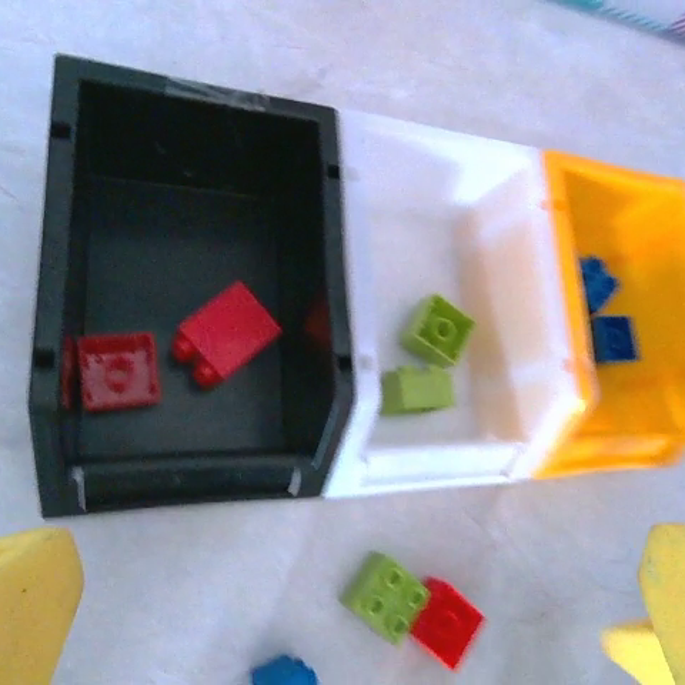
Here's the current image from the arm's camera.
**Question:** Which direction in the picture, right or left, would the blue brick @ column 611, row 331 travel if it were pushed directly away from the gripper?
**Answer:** right

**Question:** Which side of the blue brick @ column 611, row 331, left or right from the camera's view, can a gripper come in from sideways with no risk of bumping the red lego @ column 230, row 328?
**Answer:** right

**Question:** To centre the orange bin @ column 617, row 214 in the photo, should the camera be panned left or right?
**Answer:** right

